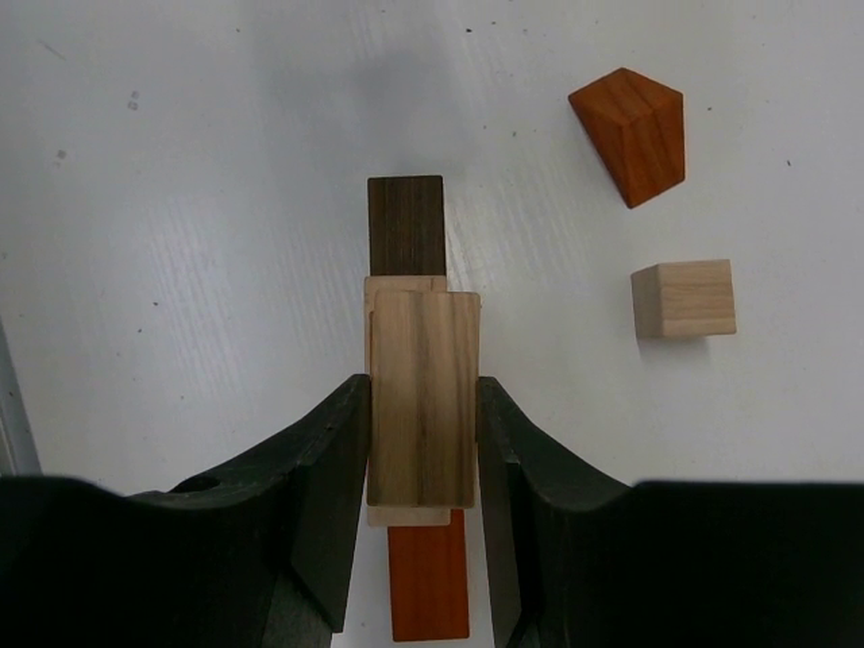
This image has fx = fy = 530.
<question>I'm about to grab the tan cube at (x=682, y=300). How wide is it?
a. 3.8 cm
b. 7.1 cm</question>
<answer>a.</answer>
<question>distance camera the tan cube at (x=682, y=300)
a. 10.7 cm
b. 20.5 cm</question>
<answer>b.</answer>
